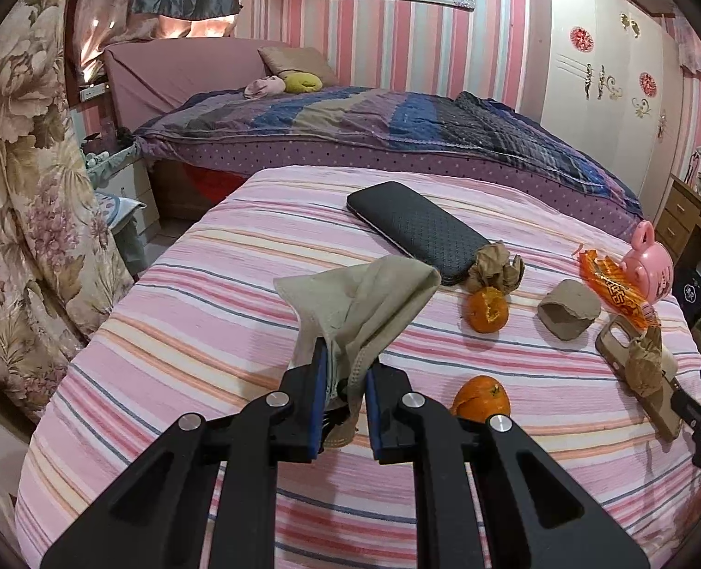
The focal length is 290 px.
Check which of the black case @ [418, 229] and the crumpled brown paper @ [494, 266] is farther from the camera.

The more distant is the black case.

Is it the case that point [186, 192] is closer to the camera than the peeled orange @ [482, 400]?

No.

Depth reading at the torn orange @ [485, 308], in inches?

Close to 7.3 inches.

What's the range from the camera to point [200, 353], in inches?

The camera is 6.6 inches from point [200, 353].

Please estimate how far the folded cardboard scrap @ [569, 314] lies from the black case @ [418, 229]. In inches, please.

The distance is about 6.4 inches.

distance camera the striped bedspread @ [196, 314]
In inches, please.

The camera is 7.5 inches from the striped bedspread @ [196, 314].

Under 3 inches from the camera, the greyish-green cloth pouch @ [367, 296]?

No.

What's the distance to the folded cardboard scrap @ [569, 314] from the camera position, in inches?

I'd estimate 7.3 inches.

